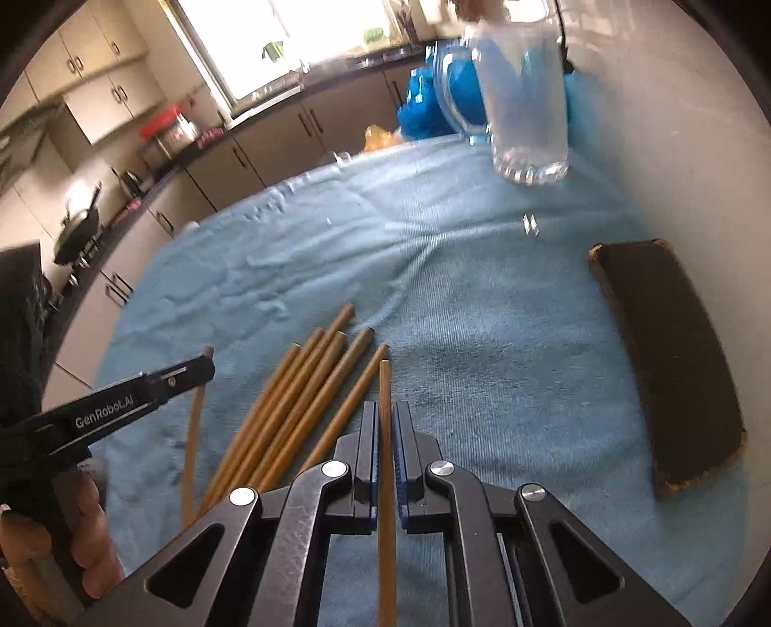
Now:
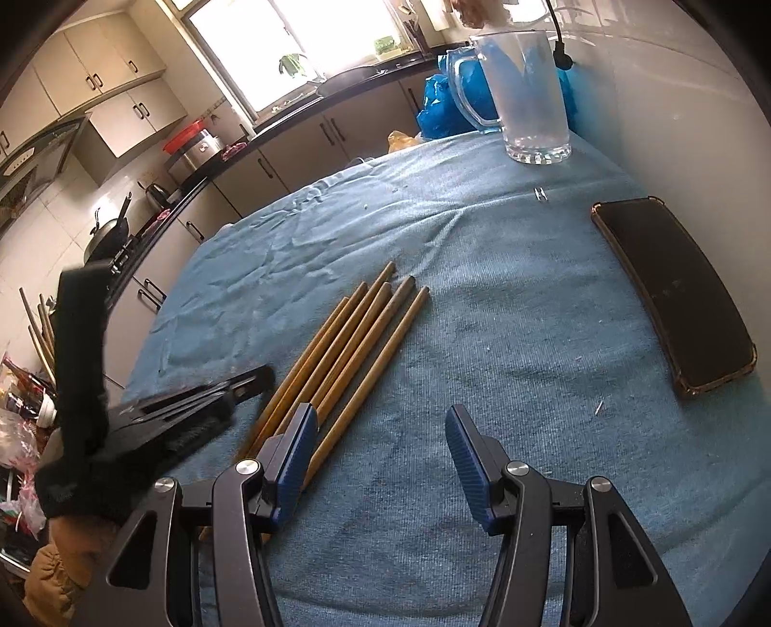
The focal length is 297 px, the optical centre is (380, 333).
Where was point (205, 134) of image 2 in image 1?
[181, 120]
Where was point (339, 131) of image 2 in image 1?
[318, 123]
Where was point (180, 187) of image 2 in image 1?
[153, 175]
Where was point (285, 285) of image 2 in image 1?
[236, 316]
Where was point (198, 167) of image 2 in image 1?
[172, 155]
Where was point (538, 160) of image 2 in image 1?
[529, 179]
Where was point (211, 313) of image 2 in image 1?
[163, 335]
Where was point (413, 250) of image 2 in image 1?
[374, 290]
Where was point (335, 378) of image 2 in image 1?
[282, 446]
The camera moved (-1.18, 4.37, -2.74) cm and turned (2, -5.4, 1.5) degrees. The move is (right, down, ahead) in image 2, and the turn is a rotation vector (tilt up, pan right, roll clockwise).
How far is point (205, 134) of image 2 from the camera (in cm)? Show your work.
Match in image 1: (181, 120)
Lens distortion: too large to triangulate
Depth by eye ≈ 113.2 cm
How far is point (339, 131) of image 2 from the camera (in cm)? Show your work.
Match in image 1: (318, 123)
Lens distortion: too large to triangulate
Depth by eye ≈ 110.0 cm
